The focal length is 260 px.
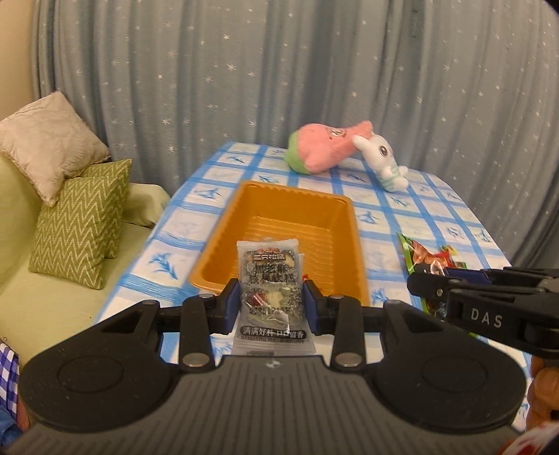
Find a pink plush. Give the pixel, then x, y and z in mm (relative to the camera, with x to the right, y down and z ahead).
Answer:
[325,146], at (135, -189, 636)

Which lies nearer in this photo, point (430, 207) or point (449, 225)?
point (449, 225)

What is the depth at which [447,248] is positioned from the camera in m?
0.469

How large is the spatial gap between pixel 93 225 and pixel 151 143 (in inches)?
17.78

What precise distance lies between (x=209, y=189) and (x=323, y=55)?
62.4 centimetres

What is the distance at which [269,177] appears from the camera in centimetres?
66.8

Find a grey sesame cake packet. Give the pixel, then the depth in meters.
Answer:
(271,280), 0.145 meters

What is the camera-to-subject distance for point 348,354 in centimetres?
6.2

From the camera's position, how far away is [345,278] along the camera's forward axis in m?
0.357

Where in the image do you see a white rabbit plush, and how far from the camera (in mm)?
[384,160], 614 mm

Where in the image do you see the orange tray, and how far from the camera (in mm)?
(335,216), 494 mm

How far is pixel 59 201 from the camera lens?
0.692 metres

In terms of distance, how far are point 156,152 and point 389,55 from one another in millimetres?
962

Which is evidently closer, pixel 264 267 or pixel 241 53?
pixel 264 267

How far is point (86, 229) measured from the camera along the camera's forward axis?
0.685 meters

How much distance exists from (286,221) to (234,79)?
1.911ft

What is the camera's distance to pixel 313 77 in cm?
81.2

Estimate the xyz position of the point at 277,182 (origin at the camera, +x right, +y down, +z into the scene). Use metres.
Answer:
(0.012, -0.096, 0.646)

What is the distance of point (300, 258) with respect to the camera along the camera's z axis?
157mm

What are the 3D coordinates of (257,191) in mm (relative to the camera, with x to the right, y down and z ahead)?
(-29, -56, 498)

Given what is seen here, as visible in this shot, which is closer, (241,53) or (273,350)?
(273,350)
